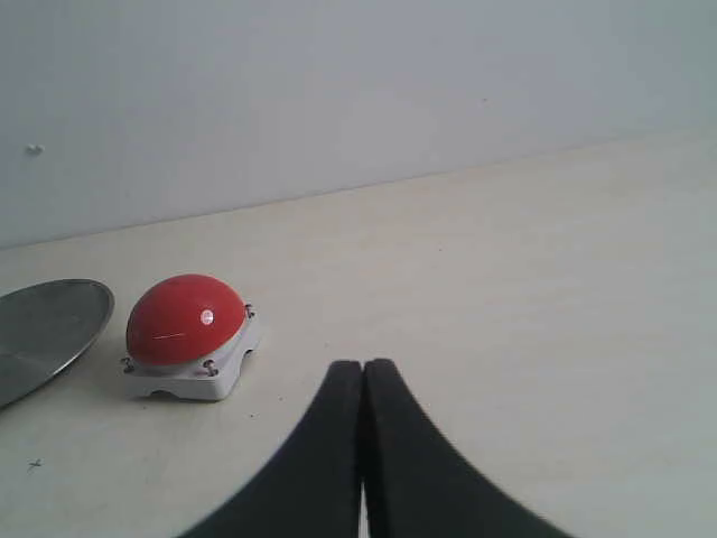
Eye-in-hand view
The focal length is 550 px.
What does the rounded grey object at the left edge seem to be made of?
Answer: Metal
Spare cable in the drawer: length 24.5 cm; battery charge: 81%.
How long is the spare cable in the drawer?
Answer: 24.5 cm
Depth of the spot at (699, 86) from the viewer?
Answer: 25.4 inches
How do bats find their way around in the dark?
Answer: Many bats use echolocation, making high-pitched calls and listening for the echoes.
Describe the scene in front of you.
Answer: A pale wooden table stands against a plain, light grey wall. On the left side there is a red domed button on a white base, with a rounded grey metallic object partly in view beside it. Dark gripper fingers reach up from the bottom edge, and the rest of the table is mostly empty.
How far into the scene is the red button seen at (187, 332), counting from the camera?
Answer: 15.9 inches
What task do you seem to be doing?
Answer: Possibly pressing a button
